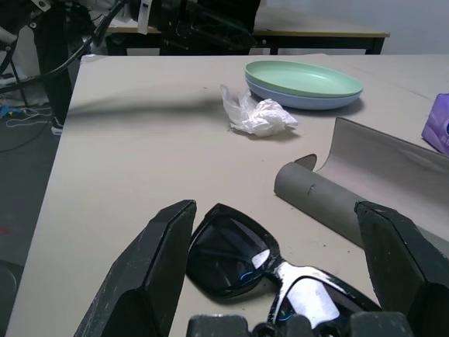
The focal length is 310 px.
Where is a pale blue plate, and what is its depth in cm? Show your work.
Position in the image: (293, 101)
Edges: (251, 91), (352, 103)
Span in pixels = sqrt((352 - 251)**2 + (103 - 91)**2) = 102 px
Physical span ~ 14.8 cm
Depth = focal length * physical span / span in pixels = 310 * 14.8 / 102 = 45.0 cm
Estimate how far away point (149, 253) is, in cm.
8.7
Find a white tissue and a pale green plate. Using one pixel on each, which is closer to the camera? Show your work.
White tissue: pixel (264, 118), depth ~ 34.6 cm
Pale green plate: pixel (284, 77), depth ~ 53.3 cm
Comparison: 34.6 < 53.3
Answer: white tissue
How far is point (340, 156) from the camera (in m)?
0.295
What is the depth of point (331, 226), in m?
0.229
